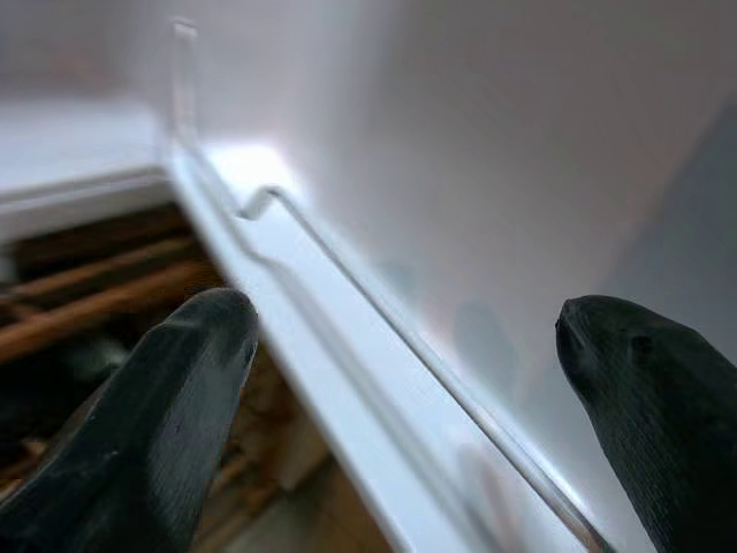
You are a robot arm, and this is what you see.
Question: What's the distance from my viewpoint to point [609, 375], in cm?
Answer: 8.1 cm

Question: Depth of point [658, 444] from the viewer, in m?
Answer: 0.070 m

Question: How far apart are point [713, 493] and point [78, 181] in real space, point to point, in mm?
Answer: 364 mm

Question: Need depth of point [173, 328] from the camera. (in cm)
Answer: 7.6 cm

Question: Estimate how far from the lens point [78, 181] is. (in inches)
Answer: 12.5 in

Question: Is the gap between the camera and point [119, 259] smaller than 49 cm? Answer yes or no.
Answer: yes

